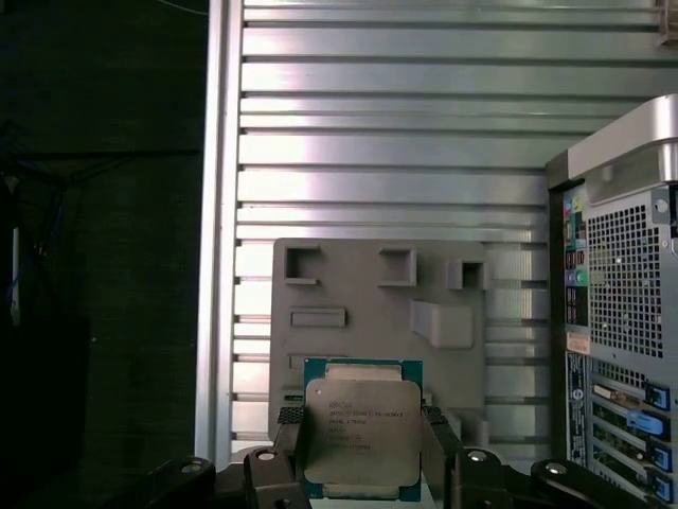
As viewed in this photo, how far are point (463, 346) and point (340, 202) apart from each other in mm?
213

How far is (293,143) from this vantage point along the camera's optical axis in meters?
0.448

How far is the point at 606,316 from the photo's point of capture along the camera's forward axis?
0.351m

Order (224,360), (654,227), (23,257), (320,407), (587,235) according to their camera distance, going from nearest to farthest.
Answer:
(320,407) → (654,227) → (587,235) → (224,360) → (23,257)

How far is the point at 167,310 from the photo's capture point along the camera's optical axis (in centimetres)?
125.0

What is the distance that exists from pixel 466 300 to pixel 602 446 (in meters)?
0.180

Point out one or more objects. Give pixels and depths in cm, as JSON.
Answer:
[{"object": "plate", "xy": [350, 276], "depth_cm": 43.1}]

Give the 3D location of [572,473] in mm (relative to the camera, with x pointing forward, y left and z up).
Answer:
(104, -59, -54)

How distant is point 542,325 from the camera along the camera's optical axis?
0.433m

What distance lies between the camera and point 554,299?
0.415m

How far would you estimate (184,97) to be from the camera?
1.290m

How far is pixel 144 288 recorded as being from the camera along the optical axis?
125.6cm

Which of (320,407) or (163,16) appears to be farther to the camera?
(163,16)

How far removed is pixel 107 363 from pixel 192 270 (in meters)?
0.371

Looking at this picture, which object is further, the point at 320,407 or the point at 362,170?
the point at 362,170

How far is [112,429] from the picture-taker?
122.7cm

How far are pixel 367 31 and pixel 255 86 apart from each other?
0.444ft

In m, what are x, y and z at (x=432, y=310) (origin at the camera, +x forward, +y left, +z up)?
(0.297, -0.068, -0.036)
